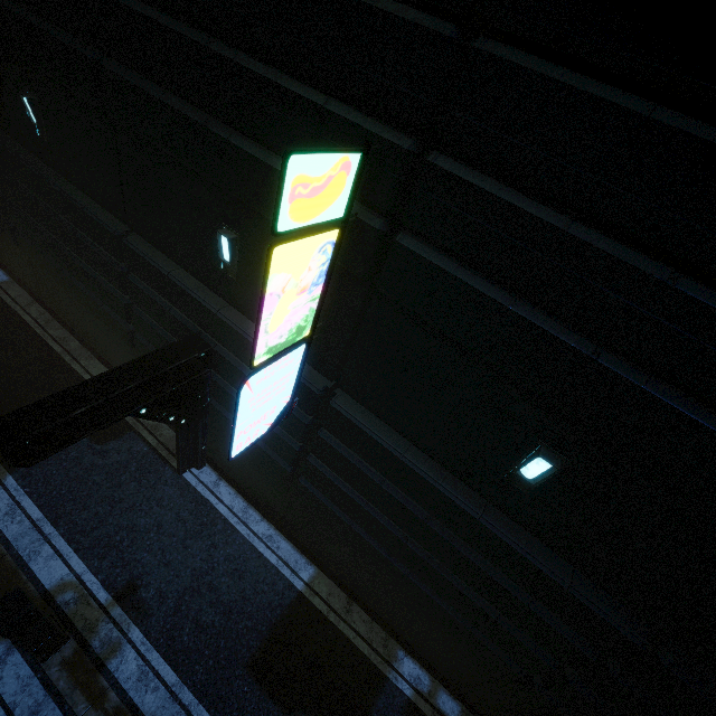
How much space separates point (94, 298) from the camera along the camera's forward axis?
10180 mm

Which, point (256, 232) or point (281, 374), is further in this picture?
point (256, 232)

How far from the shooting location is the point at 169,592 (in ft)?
27.7

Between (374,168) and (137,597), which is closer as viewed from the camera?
(374,168)

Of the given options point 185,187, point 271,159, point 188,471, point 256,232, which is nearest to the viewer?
point 271,159

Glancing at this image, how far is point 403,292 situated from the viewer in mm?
4625

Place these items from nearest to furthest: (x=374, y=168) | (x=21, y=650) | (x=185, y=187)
(x=374, y=168) → (x=185, y=187) → (x=21, y=650)

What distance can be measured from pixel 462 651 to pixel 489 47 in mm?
10458

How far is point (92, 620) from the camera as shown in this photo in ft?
25.3

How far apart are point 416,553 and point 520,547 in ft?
7.11

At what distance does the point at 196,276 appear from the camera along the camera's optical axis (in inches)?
289

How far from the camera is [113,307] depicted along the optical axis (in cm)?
965

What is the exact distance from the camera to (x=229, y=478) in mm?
10820

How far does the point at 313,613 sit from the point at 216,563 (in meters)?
2.78

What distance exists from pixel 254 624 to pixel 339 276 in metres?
8.47

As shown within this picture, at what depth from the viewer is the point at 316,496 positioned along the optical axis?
8.08m

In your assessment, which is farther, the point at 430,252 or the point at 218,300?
the point at 218,300

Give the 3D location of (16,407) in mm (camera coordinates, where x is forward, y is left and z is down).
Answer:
(10367, 9897, 1442)

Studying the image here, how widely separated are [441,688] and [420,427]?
7.63m

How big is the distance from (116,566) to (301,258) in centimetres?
906

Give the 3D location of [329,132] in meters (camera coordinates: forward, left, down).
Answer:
(4.24, 0.34, -2.67)

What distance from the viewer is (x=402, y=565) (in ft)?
24.6

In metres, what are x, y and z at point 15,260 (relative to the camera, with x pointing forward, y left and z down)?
(13.05, 12.50, -3.57)
